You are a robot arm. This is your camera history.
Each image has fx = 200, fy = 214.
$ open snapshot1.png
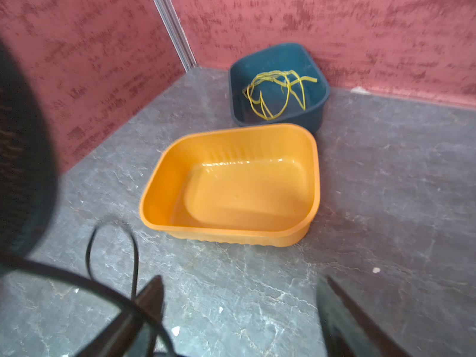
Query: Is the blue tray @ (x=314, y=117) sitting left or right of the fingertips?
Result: right
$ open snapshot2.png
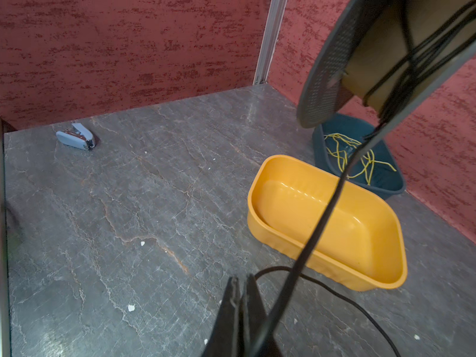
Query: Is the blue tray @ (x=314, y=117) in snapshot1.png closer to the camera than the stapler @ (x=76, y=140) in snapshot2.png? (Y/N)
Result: Y
